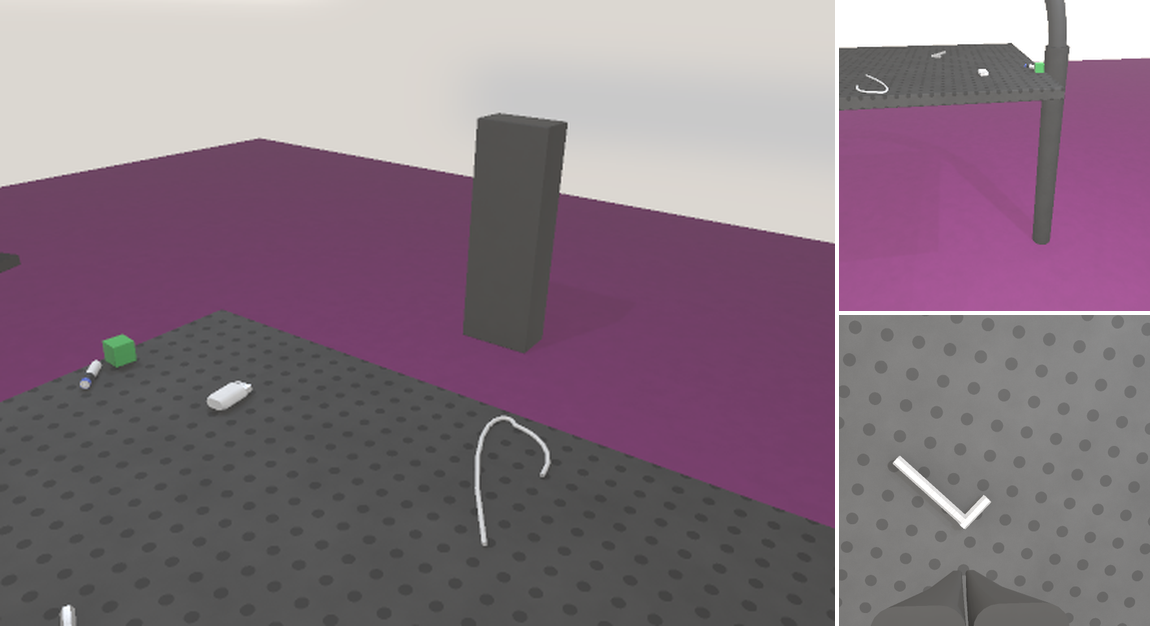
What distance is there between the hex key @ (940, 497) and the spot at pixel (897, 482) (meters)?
0.039 m.
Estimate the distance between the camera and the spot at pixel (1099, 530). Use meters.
0.349 m.
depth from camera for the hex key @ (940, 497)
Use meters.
0.317 m.
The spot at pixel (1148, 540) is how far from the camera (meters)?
0.357 m.
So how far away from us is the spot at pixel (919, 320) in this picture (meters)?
0.303 m.
